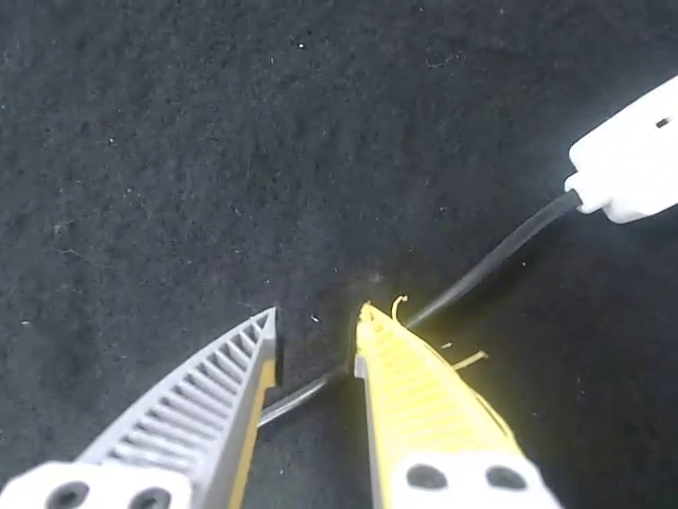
Of the spot at pixel <655, 476> and the spot at pixel <387, 374>, the shallower in depth is the spot at pixel <387, 374>.
From the lens, the spot at pixel <313, 410> is about 0.141m away.
The distance from the spot at pixel <313, 410> to the spot at pixel <387, 374> is 0.049m.
The real-world distance between the spot at pixel <154, 258> and the spot at pixel <76, 35> is approximately 0.091m.
The distance of the spot at pixel <307, 45> from the spot at pixel <42, 145> is about 0.098m.
The depth of the spot at pixel <42, 145> is 0.167m.
